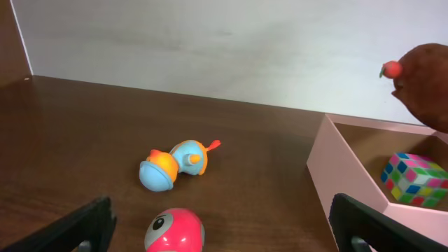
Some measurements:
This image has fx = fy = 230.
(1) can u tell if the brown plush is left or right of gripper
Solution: The side of the gripper that the brown plush is on is the right.
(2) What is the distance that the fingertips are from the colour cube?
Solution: The straight-line distance between the gripper tips and the colour cube is 35.8 cm.
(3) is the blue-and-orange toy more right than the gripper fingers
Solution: No.
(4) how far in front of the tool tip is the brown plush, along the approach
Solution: Projected onto the approach axis, the distance from the fingertips to the brown plush comes to 19.5 cm.
